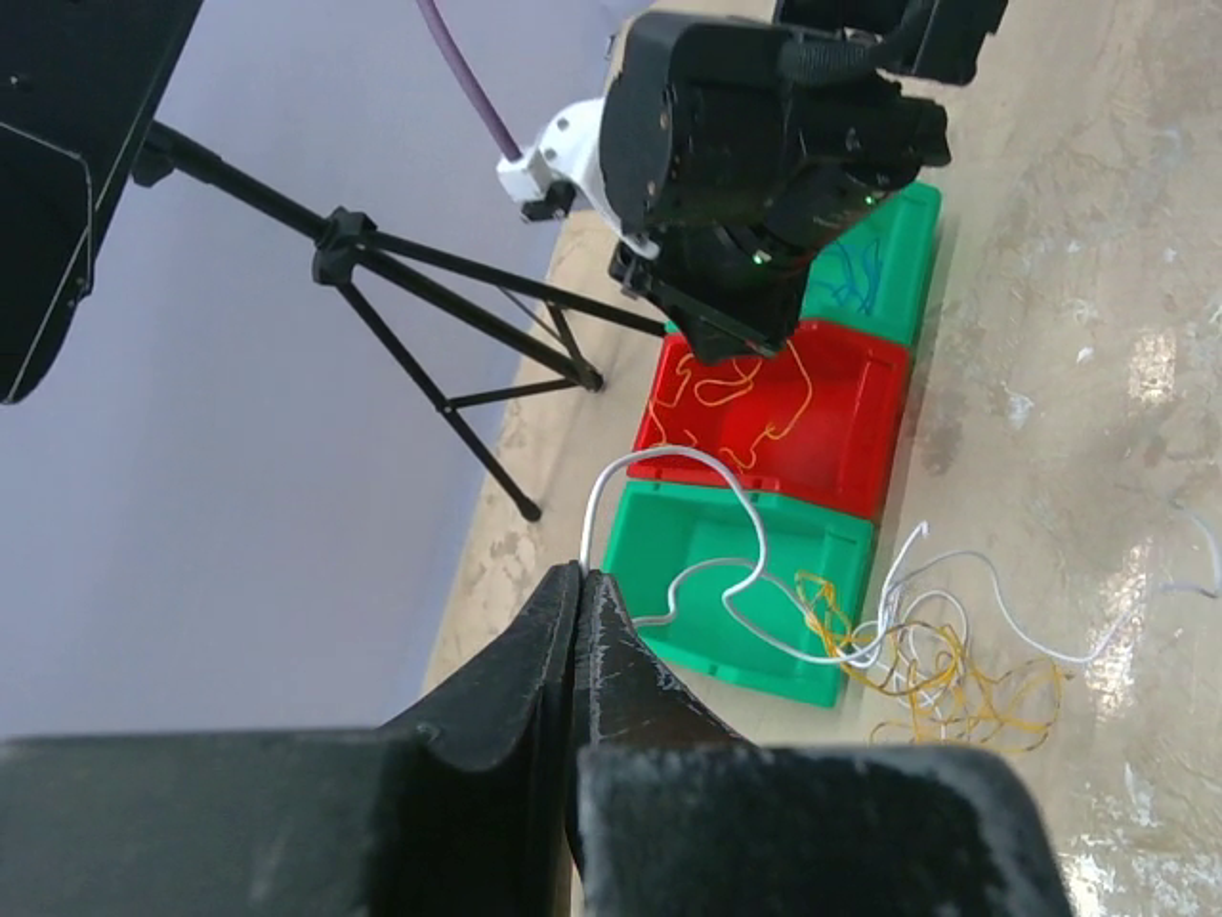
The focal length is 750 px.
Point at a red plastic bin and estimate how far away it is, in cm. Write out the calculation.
Pixel: (766, 459)
Edge pixels: (657, 371), (896, 433)
Size in the image = √((896 - 657)² + (433 - 371)²) = 247 px
Real size ≈ 18.4 cm
Depth = focal length × real size / size in the image = 750 × 18.4 / 247 = 55.9 cm
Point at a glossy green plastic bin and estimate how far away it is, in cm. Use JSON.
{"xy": [673, 526], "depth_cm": 58.9}
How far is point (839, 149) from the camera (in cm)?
27.1
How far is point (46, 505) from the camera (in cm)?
61.7
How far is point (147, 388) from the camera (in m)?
0.66
